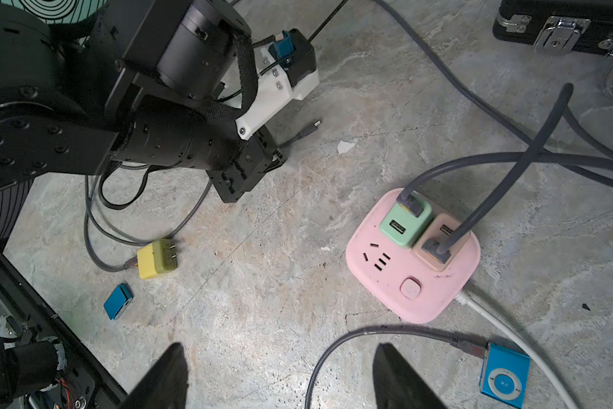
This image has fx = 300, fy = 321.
### What's the spacing between the jaw tips and the click wheel at (504, 382) in centimetres? No need to be exact.
27

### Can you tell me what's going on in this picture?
A black robot arm reaches over a mottled grey surface scattered with cables, chargers and small electronic gadgets.

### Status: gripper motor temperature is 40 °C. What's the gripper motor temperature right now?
40 °C

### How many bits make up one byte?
Eight bits

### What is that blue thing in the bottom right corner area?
It's a small blue music player with a round control pad, plugged into a cable.

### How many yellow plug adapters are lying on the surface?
Just one

